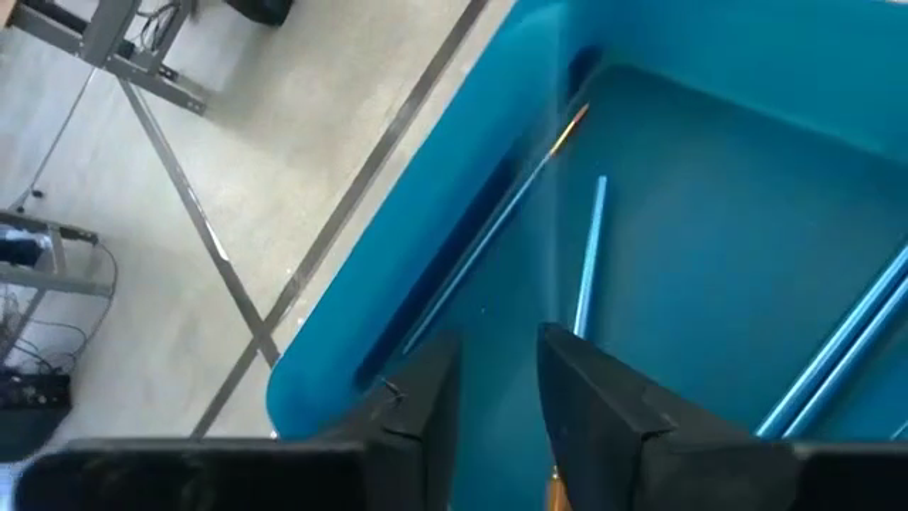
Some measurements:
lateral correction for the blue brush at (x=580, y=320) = right
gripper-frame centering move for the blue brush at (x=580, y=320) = right by 0.046m, down by 0.043m
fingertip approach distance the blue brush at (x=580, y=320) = 0.093m
